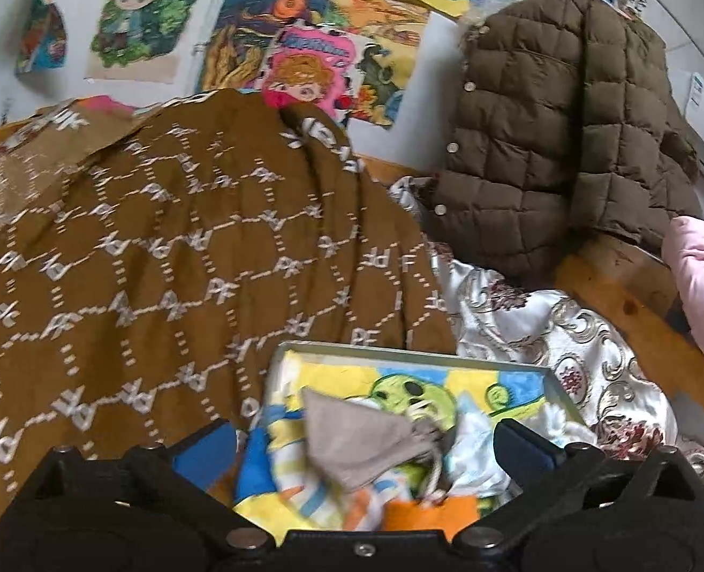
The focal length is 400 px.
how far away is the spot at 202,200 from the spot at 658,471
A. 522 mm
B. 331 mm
A.
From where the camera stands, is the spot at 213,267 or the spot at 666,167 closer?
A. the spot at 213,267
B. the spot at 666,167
A.
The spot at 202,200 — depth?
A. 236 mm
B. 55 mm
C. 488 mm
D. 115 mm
C.
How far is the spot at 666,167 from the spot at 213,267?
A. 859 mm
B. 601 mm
A.
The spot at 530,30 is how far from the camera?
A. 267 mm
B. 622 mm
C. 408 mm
B.
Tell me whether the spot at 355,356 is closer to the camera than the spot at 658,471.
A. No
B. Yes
A.
